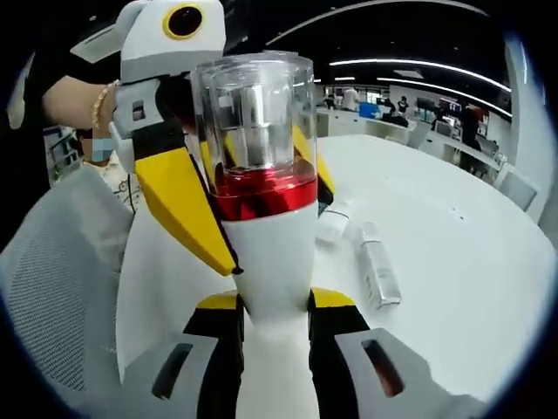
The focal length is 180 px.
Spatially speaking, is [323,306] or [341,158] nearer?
[323,306]

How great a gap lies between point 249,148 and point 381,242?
0.652ft

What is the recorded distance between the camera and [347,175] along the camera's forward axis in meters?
0.44

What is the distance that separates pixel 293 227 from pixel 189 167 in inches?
1.72

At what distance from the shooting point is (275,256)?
2.64 inches

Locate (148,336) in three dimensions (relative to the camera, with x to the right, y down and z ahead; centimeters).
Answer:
(-13.5, 13.4, 12.4)

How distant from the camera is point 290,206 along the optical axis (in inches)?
2.41

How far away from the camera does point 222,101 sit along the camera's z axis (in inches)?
1.95

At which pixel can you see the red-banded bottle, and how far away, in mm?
[261,193], 58 mm

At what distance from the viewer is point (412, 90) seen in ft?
10.56

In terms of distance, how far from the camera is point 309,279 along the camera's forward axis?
0.09 metres

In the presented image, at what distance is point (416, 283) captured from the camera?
16.1 cm

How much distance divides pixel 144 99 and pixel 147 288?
0.712 ft

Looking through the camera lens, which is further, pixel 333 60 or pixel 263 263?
pixel 333 60

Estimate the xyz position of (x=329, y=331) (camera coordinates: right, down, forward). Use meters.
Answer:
(0.022, 0.052, 0.064)

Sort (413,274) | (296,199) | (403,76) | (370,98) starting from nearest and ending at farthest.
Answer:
(296,199), (413,274), (403,76), (370,98)

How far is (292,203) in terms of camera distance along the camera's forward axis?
61 millimetres

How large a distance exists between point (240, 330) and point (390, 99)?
609.9 cm
